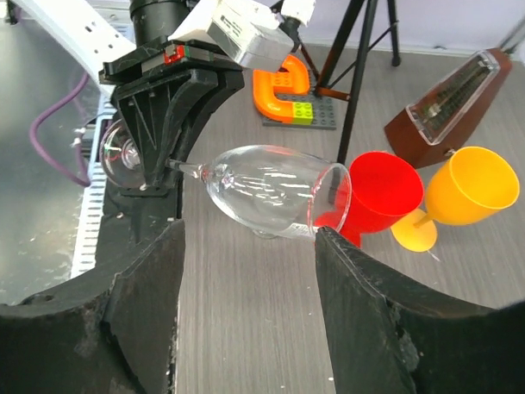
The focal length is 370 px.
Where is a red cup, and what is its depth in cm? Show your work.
Location: (388, 190)
Edge pixels: (380, 230), (390, 154)
Apparent size = √((390 − 380)² + (230 − 154)²) = 77 px
Real size ≈ 9.0 cm
Depth = focal length × real size ÷ apparent size = 370 × 9.0 ÷ 77 = 43.2 cm
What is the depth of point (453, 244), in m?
0.57
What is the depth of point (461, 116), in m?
0.53
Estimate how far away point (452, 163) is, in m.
0.45
